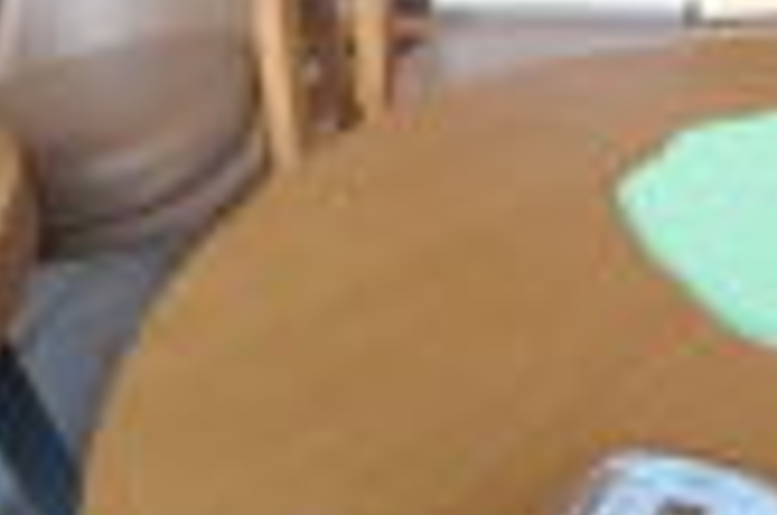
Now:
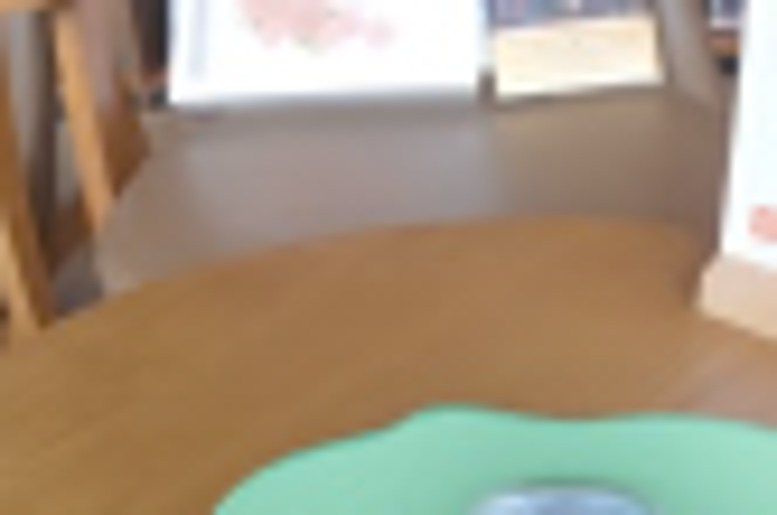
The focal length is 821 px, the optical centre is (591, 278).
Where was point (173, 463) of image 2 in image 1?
[621, 129]
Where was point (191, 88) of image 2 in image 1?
out of view
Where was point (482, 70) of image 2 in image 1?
out of view
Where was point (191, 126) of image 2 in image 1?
[449, 22]
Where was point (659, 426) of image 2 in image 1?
out of view
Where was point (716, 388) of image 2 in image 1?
out of view
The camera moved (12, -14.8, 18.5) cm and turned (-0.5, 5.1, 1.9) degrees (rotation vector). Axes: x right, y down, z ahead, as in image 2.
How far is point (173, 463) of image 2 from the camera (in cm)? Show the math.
In image 1: (621, 129)
Lens distortion: too large to triangulate
Depth by eye ~ 25.4 cm
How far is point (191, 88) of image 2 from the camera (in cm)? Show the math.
In image 1: out of view, so can't triangulate
Depth by eye ~ 68.2 cm
